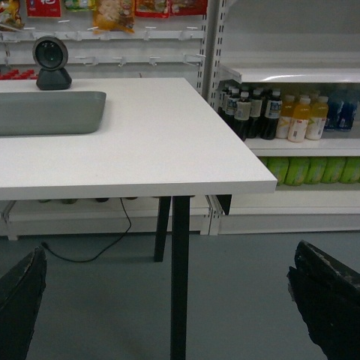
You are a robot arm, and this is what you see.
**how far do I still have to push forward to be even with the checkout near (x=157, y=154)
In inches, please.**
14.2 inches

